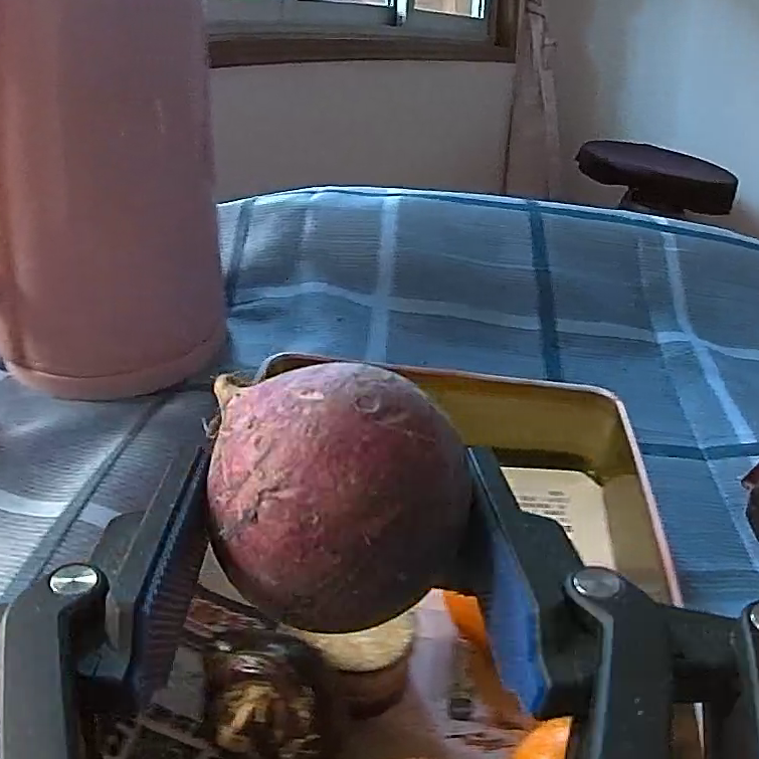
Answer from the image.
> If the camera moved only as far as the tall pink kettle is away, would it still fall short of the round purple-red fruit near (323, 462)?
no
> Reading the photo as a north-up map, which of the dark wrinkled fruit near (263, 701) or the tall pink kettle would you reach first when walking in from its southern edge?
the dark wrinkled fruit
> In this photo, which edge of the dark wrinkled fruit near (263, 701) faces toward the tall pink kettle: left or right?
left
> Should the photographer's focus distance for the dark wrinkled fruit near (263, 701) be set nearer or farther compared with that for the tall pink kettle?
nearer
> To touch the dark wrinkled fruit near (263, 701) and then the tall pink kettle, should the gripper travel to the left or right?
left
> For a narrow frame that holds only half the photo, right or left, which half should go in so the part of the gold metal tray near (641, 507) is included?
right
